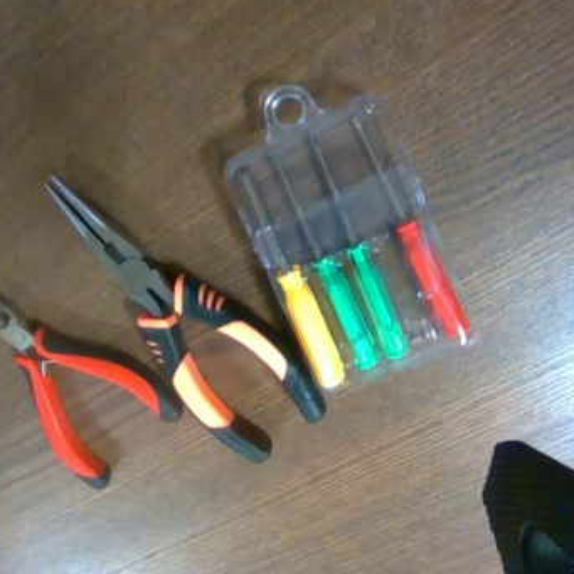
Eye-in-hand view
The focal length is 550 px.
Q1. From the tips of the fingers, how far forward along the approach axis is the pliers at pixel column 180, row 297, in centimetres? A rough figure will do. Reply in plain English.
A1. In the pointing direction, the distance still to close between the jaws and the pliers at pixel column 180, row 297 is 15 cm.

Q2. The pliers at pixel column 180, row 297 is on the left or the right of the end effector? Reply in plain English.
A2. Relative to my fingers, the pliers at pixel column 180, row 297 is on my left.

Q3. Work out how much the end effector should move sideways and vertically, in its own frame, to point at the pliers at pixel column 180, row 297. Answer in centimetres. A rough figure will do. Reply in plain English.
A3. Aligning the claw with the pliers at pixel column 180, row 297 in the tool frame takes 2 cm left and 4 cm down.

